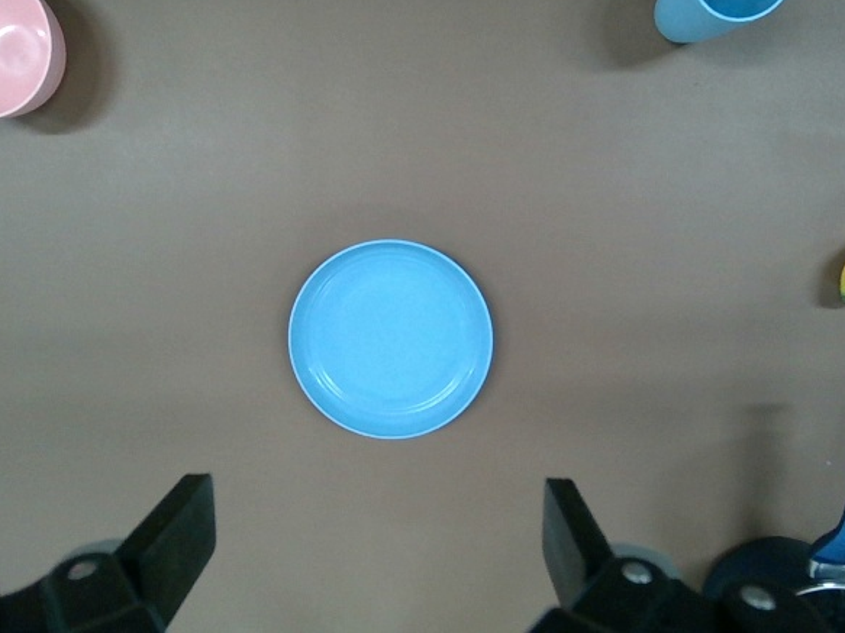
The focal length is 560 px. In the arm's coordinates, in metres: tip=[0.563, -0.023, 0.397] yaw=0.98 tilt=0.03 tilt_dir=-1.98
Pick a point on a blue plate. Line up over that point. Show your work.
Blue plate: at (390, 325)
Where the gripper would land: (419, 298)
Offset right in the image ~ -0.029 m
Offset up in the image ~ -0.027 m
Image right, in the arm's axes = (cos(yaw), sin(yaw)) = (cos(0.98), sin(0.98)) = (0.557, 0.830)
Image up, in the arm's axes = (-sin(yaw), cos(yaw)) = (-0.830, 0.557)
Move = offset right * image right + offset up * image up = -0.029 * (0.557, 0.830) + (-0.027) * (-0.830, 0.557) = (0.006, -0.039) m
Target = tip + move = (0.563, -0.023) + (0.006, -0.039) = (0.569, -0.062) m
Length of the move = sqrt(0.006**2 + (-0.039)**2) = 0.039 m
Lined up before moving (within 0.02 m)? 0.039 >= 0.02, so no
